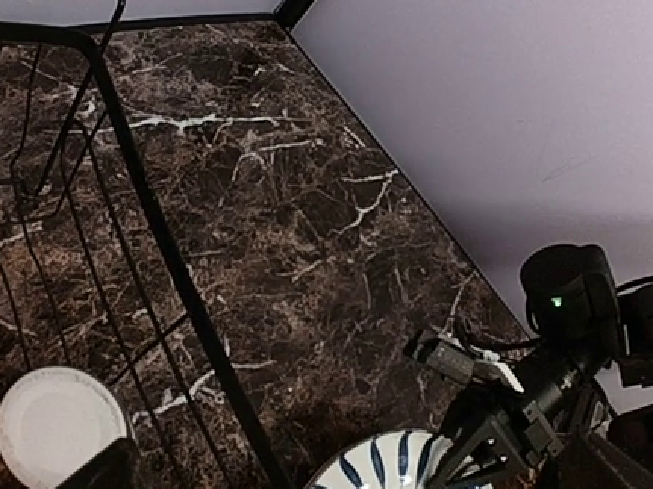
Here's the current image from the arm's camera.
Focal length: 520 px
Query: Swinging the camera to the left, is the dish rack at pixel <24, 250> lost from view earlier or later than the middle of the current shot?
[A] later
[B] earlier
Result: [A]
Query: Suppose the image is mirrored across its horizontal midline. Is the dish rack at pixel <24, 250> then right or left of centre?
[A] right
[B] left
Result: [B]
